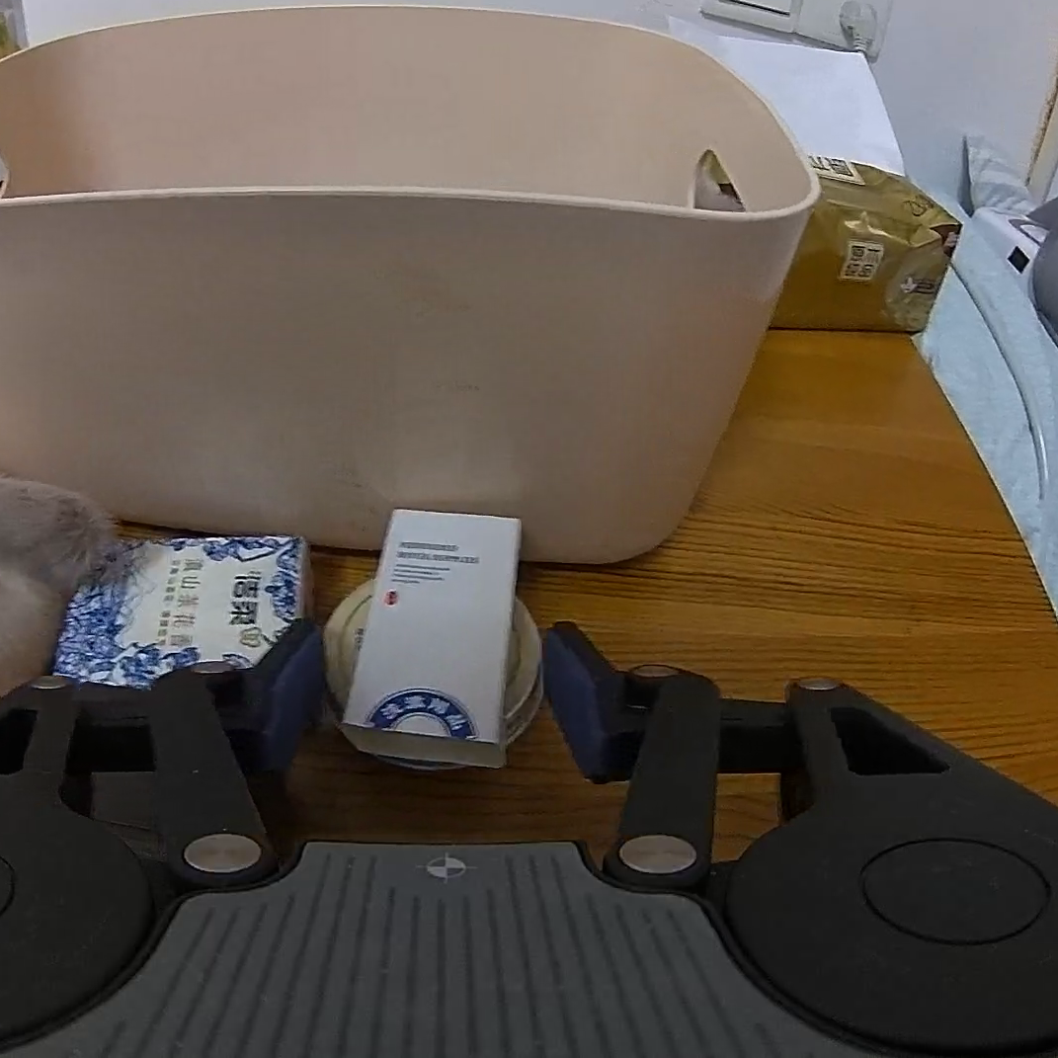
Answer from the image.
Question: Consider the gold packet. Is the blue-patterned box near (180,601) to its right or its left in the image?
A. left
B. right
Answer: A

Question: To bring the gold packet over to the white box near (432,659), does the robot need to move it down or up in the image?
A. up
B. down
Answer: B

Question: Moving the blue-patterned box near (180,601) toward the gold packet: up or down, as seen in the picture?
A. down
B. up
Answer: B

